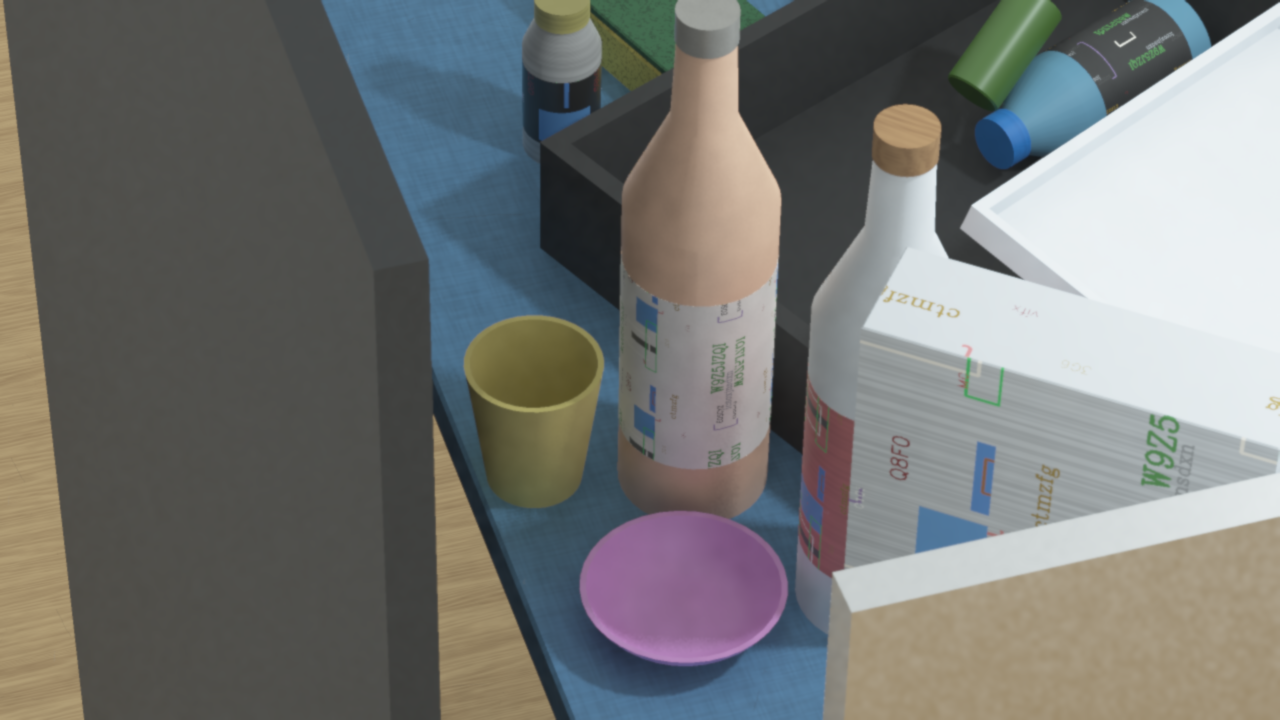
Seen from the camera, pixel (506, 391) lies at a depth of 215 cm.
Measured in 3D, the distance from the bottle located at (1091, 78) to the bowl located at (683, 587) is 40 cm.
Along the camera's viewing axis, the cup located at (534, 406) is 216 cm out.
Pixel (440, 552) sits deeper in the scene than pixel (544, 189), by 113 cm.
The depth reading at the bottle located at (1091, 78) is 231 cm.
